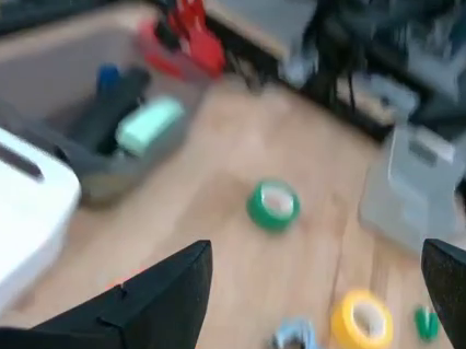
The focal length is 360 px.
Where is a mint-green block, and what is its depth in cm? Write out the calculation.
Position in the image: (150, 120)
Endpoints: (135, 110), (160, 135)
Apparent span = √((160 − 135)² + (135 − 110)²) = 35 px
Actual span ≈ 3.8 cm
Depth = focal length × actual span / apparent span = 360 × 3.8 / 35 = 39.1 cm
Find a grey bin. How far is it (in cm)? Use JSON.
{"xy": [35, 86], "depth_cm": 34.4}
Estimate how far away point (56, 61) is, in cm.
35.5
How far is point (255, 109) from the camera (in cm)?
57.3
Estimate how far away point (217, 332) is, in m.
0.313
